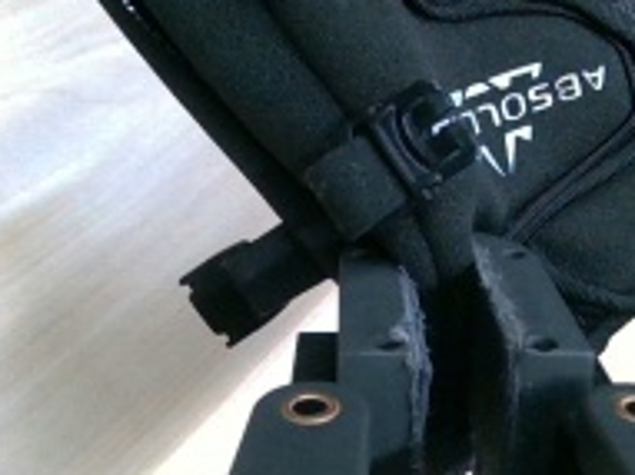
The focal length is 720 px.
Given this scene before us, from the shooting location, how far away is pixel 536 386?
7.5 centimetres

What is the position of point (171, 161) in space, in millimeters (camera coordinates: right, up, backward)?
(-47, 25, -237)

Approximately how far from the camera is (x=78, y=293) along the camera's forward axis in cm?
20.6

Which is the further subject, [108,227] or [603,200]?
[108,227]

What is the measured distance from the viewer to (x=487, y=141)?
0.11m

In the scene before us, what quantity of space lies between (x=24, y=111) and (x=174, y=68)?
0.15 meters

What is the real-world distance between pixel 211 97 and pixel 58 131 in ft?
0.47

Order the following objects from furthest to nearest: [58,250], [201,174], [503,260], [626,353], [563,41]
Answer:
[626,353] → [201,174] → [58,250] → [563,41] → [503,260]

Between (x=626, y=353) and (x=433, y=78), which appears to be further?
(x=626, y=353)

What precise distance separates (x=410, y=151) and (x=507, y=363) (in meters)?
0.03

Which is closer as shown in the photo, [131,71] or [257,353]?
[257,353]

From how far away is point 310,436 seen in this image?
0.07 metres

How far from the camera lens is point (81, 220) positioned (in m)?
0.22

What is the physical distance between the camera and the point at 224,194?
0.24 metres

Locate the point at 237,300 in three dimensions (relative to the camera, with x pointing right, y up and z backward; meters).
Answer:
(-0.011, -0.009, -0.102)

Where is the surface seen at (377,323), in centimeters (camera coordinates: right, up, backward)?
(0.7, -1.0, -8.4)

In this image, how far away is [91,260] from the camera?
8.32 inches

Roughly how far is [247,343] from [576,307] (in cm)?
11.4

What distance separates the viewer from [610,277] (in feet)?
0.44

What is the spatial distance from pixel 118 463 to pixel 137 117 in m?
0.11

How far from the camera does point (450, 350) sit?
10.0 centimetres

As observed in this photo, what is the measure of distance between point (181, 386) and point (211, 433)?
1.5cm

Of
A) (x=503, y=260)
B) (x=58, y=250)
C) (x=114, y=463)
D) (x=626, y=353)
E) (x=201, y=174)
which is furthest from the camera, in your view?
(x=626, y=353)
